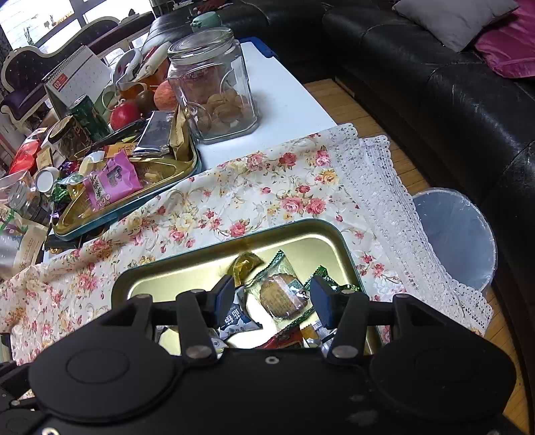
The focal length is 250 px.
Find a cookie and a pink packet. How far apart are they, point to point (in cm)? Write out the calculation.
Cookie: at (279, 299), depth ~ 25.9 cm
Pink packet: at (116, 181), depth ~ 33.4 cm
Gap across the image ~ 29.4 cm
Depth gap = 33.4 - 25.9 = 7.5 cm
Distance = sqrt(gap across the image**2 + depth gap**2) = sqrt(29.4**2 + 7.5**2) = 30.3 cm
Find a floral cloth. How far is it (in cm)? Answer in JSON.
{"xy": [290, 181], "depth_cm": 36.2}
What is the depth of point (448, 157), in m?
0.494
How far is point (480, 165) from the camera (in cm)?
38.9
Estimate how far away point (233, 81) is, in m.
0.339
